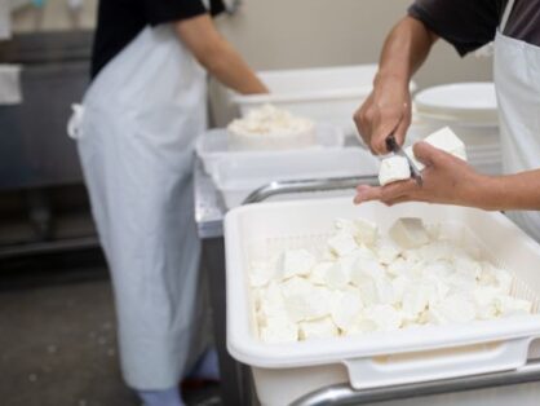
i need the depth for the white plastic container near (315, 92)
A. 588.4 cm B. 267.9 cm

B.

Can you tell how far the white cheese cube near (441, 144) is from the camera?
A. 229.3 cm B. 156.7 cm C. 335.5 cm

B.

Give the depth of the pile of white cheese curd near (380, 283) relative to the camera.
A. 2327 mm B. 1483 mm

B.

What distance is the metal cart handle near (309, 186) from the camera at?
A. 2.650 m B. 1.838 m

B.

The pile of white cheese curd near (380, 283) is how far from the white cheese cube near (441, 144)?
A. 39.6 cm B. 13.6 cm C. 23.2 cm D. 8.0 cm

C.

